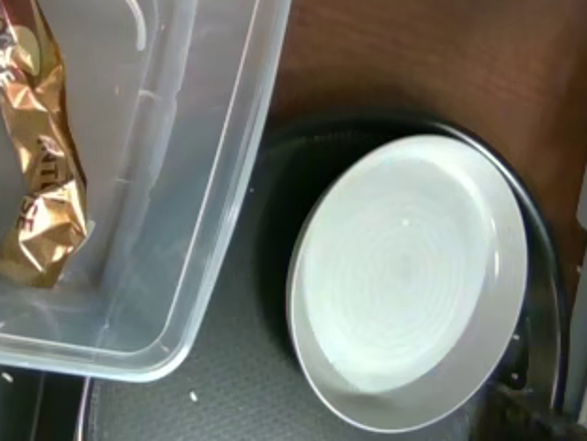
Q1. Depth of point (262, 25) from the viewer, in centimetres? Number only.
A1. 23.2

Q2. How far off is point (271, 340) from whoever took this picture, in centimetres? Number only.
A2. 37.1

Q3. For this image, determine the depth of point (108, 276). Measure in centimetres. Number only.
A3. 30.5

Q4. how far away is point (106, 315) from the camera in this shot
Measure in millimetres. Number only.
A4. 274

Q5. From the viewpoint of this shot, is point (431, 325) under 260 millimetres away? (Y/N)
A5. N.

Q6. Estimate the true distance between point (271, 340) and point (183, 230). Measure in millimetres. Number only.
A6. 149

